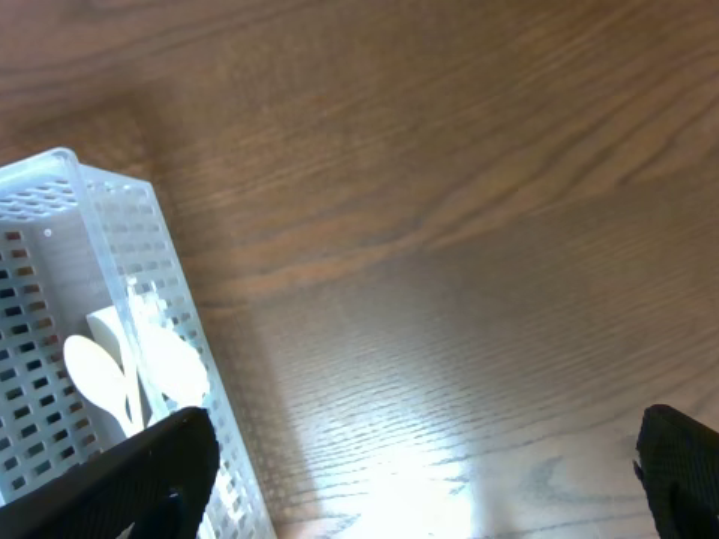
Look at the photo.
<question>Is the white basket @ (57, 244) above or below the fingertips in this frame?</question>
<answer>above</answer>
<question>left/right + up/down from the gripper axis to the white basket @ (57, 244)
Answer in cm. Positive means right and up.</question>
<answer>(-27.7, -6.6)</answer>
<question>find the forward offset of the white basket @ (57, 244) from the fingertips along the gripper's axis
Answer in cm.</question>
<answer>26.8</answer>
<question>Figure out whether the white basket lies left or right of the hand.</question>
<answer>left</answer>
